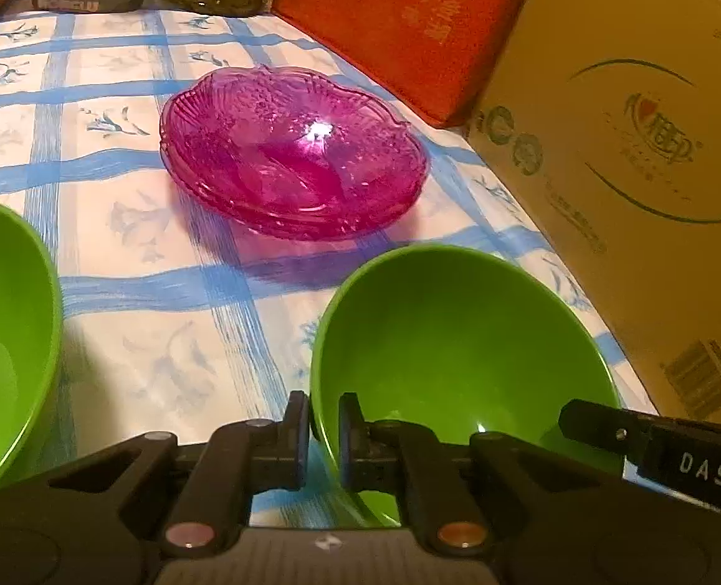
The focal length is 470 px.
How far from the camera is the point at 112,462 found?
8.0 centimetres

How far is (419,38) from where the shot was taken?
0.436m

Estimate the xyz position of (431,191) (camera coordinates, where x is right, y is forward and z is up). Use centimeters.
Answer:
(6.0, 38.0, 8.4)

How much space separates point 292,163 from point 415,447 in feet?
0.910

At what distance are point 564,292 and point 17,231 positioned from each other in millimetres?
371

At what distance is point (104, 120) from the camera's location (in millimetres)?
315

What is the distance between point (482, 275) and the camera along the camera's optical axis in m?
0.216

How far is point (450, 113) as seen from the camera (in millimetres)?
463

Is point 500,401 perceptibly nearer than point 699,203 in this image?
Yes

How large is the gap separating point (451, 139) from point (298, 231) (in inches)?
11.12

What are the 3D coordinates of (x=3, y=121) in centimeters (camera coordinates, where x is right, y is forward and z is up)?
(-29.0, 27.8, 14.2)

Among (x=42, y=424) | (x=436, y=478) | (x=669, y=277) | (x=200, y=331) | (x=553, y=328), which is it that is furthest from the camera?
(x=669, y=277)

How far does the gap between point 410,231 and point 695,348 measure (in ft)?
0.791

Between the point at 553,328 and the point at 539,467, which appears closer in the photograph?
the point at 539,467

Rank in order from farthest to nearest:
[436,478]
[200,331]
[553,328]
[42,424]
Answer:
[200,331]
[553,328]
[42,424]
[436,478]

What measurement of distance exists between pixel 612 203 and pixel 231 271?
0.297 metres

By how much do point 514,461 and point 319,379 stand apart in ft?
0.266

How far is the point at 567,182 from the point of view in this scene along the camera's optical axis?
37.6 cm

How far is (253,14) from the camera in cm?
54.3

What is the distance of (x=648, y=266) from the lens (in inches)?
12.35

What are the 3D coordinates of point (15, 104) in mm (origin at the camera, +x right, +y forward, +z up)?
(-293, 294, 164)

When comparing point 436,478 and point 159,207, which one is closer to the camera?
point 436,478

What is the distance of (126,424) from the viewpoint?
0.190 m
